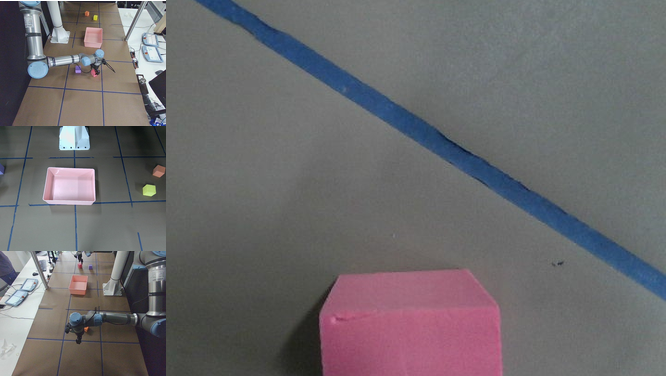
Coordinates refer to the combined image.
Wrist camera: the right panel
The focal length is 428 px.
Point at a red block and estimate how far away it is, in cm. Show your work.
Position in the image: (410, 358)
Edges: (322, 359), (502, 351)
Span in pixels = √((502 − 322)² + (359 − 351)²) = 180 px
Real span ≈ 6.2 cm
Distance = focal length × real span ÷ span in pixels = 428 × 6.2 ÷ 180 = 14.7 cm
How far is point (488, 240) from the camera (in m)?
0.20
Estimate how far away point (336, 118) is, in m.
0.20
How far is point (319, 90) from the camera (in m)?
0.20
